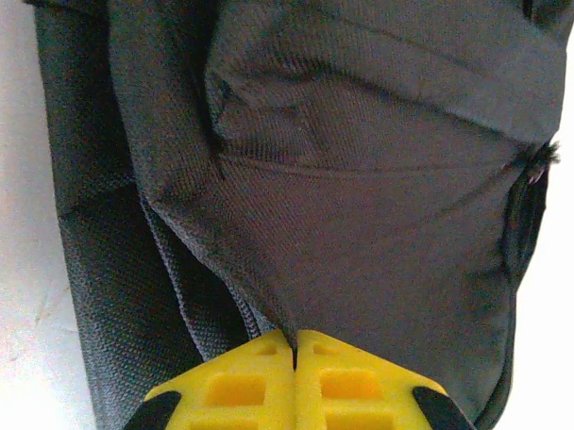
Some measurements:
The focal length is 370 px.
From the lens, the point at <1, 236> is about 0.094 m away.
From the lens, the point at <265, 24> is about 0.099 m away.
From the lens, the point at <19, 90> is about 0.092 m away.
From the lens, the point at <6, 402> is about 0.101 m away.
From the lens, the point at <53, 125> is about 0.090 m away.
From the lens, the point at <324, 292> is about 0.144 m away.
